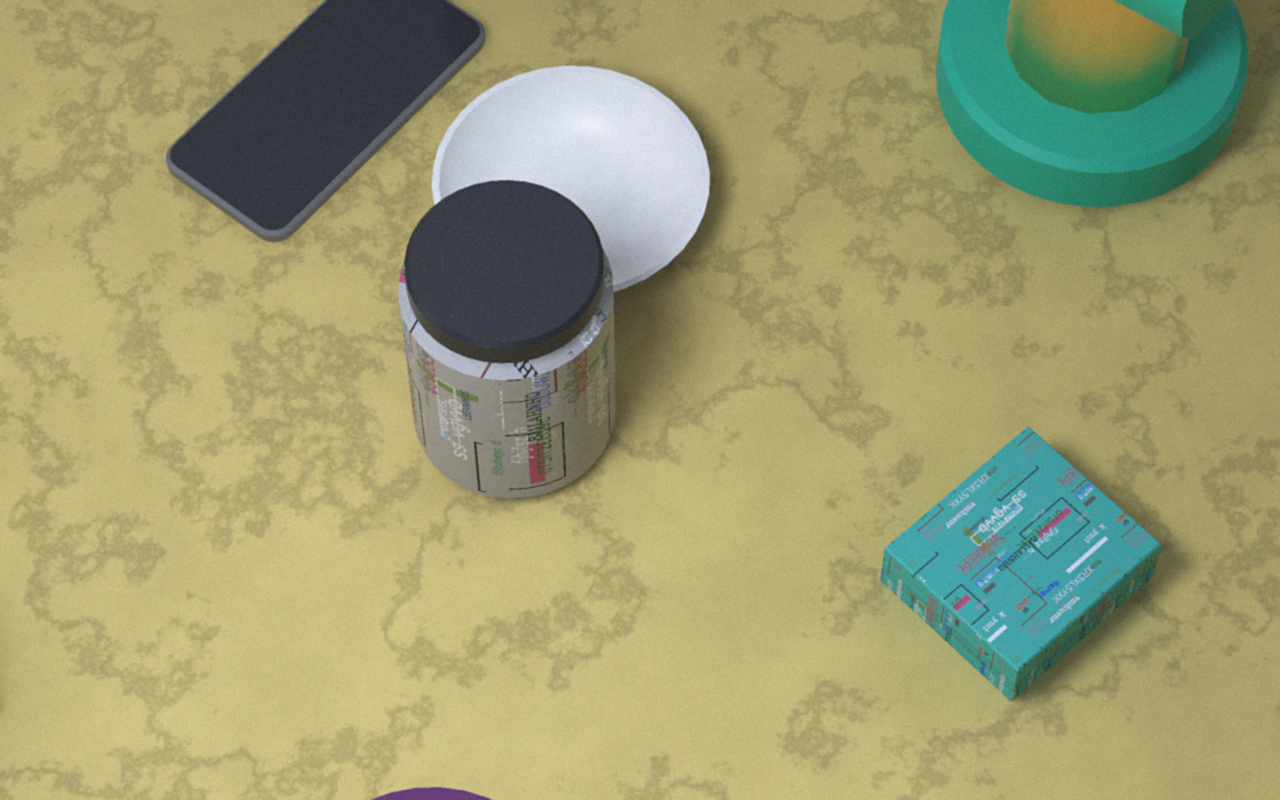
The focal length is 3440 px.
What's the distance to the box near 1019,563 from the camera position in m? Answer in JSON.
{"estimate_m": 1.40}

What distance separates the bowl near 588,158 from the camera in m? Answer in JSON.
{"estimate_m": 1.53}

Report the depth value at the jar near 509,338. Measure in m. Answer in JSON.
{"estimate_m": 1.34}

